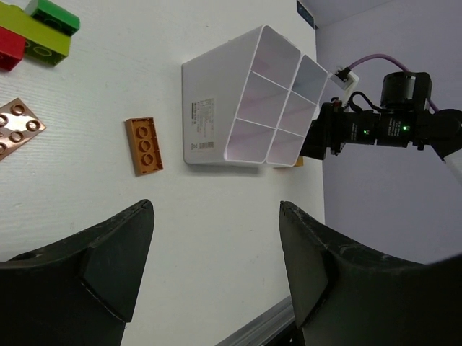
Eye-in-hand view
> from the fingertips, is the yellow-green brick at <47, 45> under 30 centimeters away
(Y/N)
Y.
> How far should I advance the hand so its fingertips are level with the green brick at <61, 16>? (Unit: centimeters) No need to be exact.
16
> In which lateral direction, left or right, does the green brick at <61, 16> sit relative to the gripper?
left
